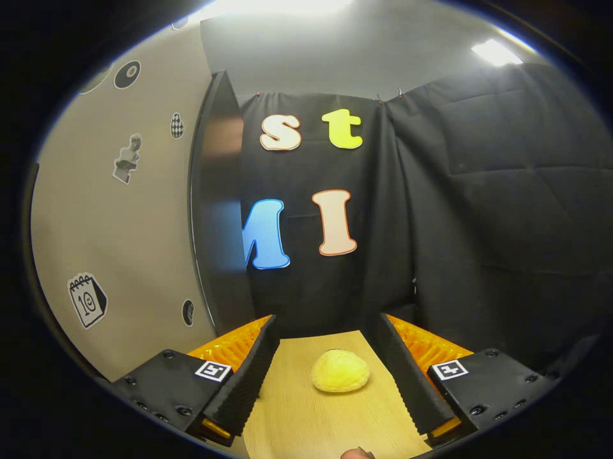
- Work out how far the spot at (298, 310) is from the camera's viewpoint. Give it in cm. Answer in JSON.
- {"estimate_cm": 77.6}
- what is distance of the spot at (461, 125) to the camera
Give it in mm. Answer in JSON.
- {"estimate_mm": 530}
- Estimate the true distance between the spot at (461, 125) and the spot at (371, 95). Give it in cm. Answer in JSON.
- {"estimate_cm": 61.6}
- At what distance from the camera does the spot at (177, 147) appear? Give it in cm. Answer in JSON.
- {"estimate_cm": 22.9}
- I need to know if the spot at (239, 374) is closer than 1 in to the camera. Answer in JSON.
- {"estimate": false}
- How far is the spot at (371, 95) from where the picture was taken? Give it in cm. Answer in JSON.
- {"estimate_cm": 90.6}
